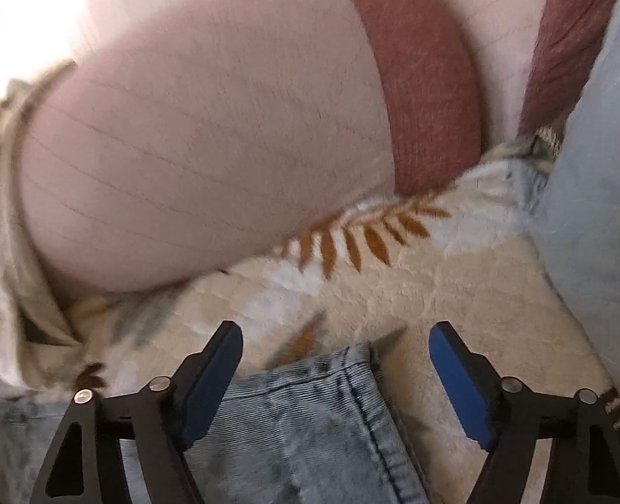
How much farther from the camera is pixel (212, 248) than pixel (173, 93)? Approximately 61 mm
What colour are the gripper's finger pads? Blue
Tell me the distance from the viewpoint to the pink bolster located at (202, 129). Approximately 175 mm
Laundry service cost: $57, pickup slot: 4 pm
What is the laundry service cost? $57
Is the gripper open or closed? Open
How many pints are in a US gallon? There are 8 US pints in a US gallon.
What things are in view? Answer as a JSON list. ["pink cushions with dark red bands", "denim garment", "leaf-patterned bedspread", "grey-blue fabric item", "beige cloth", "gripper fingers"]
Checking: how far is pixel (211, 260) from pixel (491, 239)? Approximately 215 mm
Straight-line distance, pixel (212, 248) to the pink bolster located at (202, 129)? Approximately 93 mm
